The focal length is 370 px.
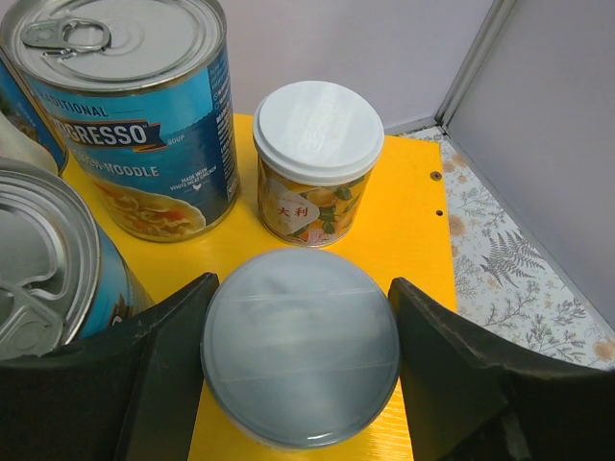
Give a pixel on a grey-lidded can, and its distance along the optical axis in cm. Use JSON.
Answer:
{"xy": [300, 346], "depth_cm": 12.2}

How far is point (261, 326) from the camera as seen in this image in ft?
0.41

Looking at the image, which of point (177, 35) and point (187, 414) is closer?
point (187, 414)

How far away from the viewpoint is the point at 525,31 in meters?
0.62

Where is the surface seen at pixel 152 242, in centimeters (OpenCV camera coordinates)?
(-9.5, 0.4, 22.6)

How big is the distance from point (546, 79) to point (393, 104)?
261 mm

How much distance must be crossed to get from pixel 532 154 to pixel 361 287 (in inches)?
27.21

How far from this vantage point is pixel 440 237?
0.804ft

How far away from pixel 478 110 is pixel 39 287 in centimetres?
82.8

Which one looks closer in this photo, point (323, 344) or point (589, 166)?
point (323, 344)

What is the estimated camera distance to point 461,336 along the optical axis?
8.6 centimetres

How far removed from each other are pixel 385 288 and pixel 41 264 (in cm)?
17.1

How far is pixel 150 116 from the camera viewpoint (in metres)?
0.15

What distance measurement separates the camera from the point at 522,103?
66.6 centimetres

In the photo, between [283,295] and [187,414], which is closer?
[187,414]

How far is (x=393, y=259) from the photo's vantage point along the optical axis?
233 mm

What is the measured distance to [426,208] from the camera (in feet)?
0.84

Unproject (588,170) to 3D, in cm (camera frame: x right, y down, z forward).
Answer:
(45.4, -10.6, 60.1)
